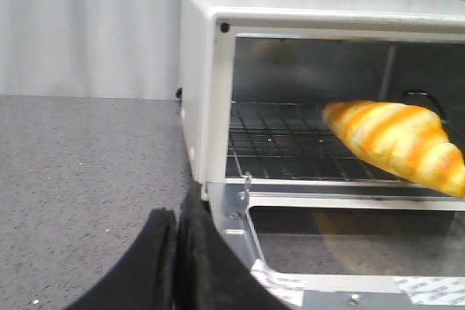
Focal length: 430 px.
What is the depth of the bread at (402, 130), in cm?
39.3
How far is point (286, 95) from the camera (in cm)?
61.7
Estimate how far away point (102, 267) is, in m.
0.36
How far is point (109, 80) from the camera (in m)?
0.78
